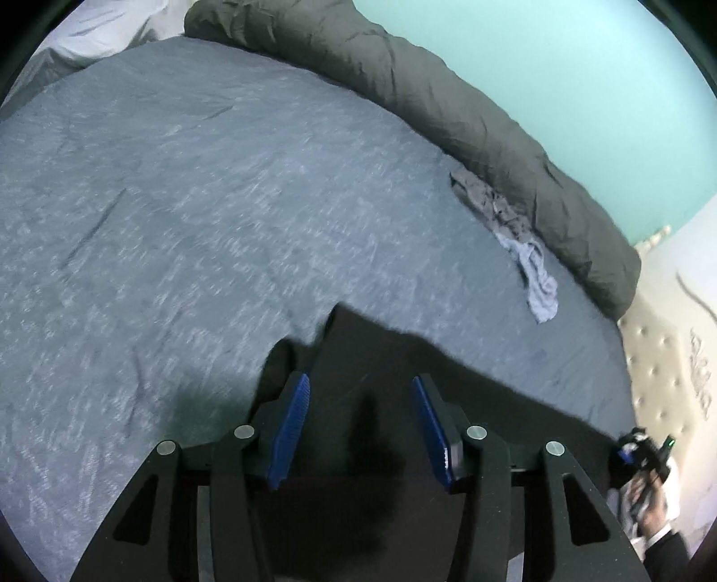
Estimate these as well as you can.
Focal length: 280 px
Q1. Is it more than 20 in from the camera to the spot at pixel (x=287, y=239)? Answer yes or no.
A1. No.

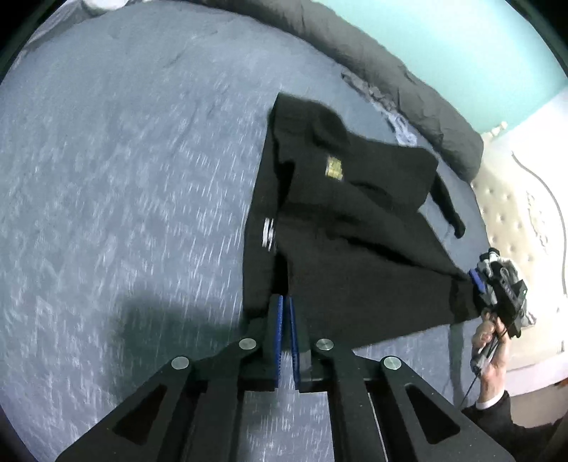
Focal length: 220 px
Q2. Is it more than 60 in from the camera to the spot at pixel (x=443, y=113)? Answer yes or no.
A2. No.

